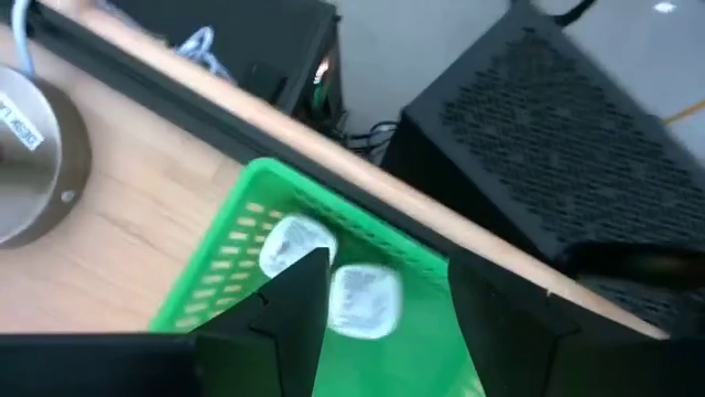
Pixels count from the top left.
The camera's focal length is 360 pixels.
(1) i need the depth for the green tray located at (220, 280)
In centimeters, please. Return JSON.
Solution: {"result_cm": 15.2}
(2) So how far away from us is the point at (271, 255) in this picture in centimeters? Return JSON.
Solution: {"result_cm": 15.4}
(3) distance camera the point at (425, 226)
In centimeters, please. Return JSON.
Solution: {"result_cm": 17.6}
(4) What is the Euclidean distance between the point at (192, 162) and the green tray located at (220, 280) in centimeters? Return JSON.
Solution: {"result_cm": 7.6}
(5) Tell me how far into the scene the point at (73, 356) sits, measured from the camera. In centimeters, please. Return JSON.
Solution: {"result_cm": 3.5}
